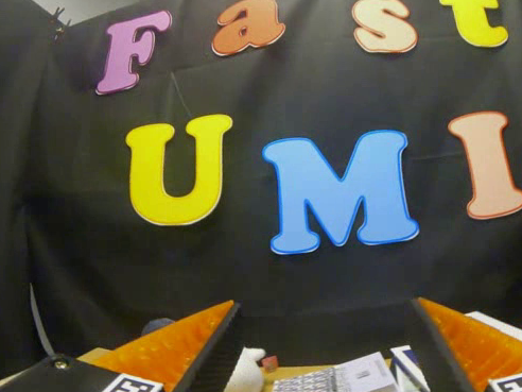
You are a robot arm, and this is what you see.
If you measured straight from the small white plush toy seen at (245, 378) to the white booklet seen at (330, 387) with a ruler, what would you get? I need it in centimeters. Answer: About 16.7 cm.
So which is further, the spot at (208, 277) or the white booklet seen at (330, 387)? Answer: The spot at (208, 277).
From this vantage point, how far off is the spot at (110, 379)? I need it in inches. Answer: About 3.3 in.
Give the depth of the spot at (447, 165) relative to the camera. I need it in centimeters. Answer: About 72.6 cm.
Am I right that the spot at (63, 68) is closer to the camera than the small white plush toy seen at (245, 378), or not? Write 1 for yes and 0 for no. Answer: 0
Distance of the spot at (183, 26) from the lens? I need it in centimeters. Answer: About 97.7 cm.
